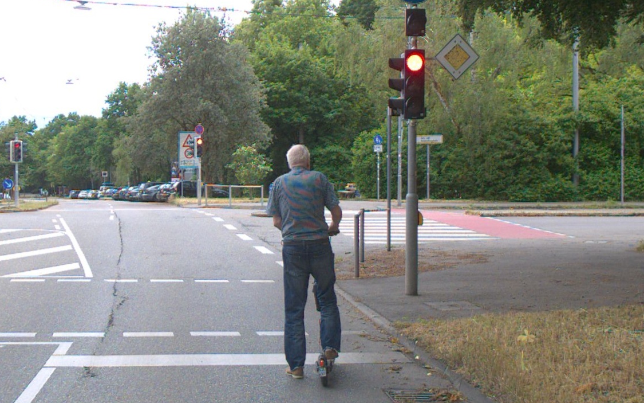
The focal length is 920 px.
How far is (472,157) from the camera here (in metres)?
44.0

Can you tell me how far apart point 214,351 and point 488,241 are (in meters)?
15.1

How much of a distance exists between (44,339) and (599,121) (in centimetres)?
3885

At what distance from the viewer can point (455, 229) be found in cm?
2653

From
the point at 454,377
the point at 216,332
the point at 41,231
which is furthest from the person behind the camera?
the point at 41,231

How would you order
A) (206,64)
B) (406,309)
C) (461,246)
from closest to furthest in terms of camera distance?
(406,309) < (461,246) < (206,64)

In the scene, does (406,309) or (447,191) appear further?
(447,191)

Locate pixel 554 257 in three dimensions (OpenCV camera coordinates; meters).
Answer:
(4.32, 0.98, 17.60)

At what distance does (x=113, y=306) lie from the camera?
11157 mm

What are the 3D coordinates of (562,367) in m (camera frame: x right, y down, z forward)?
(1.69, 1.11, 6.67)

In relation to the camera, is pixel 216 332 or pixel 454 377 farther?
pixel 216 332

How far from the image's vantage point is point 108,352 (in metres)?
8.33

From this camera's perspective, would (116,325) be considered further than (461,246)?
No

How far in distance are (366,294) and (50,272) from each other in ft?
17.8

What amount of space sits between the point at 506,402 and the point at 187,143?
1880 inches

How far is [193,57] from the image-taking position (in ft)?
166

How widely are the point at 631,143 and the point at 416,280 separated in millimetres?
33416

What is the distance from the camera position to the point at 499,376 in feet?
22.3

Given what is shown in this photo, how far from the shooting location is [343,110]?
61269mm

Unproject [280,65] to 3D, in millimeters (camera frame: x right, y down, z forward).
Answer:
(-2805, -8658, 61584)

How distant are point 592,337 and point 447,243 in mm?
14722

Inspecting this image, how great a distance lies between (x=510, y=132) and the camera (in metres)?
43.1

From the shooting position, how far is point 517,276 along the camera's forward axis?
14.3m
